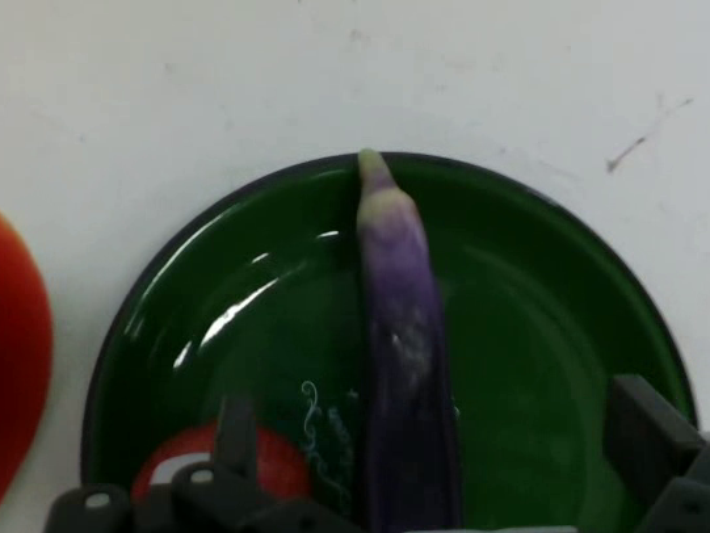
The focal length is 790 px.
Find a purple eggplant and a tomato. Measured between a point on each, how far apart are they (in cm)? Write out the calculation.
Purple eggplant: at (403, 341), depth ≈ 26.8 cm
Tomato: at (273, 465), depth ≈ 26.1 cm
Gap in the image plane ≈ 6.0 cm
Depth gap = 26.8 - 26.1 = 0.7 cm
Straight-line distance = √(gap in the image plane² + depth gap²) = √(6.0² + 0.7²) = 6.0 cm
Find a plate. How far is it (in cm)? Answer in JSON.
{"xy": [534, 302], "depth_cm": 30.1}
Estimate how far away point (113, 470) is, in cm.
28.9
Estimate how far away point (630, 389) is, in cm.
17.1
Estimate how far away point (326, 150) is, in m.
0.33
